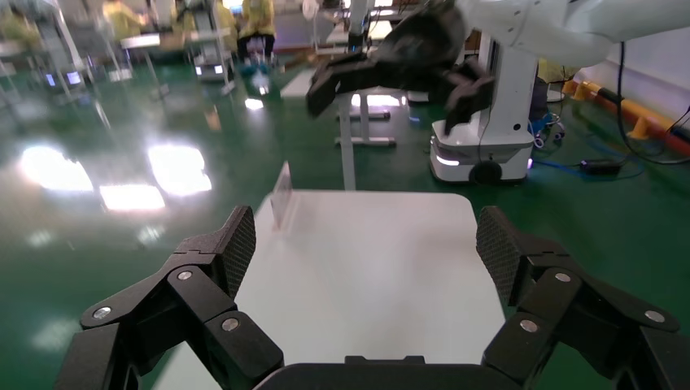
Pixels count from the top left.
Input: Measure the straight-line distance from pixel 160,301 to pixel 553,301. Give it in metres. Digits only.
Output: 0.110
Input: From the camera, how far is pixel 553,301 (metres)? Digits only.
Output: 0.094
Input: From this vantage point, how far off is pixel 160,301 (metres)? Digits only.
Output: 0.103
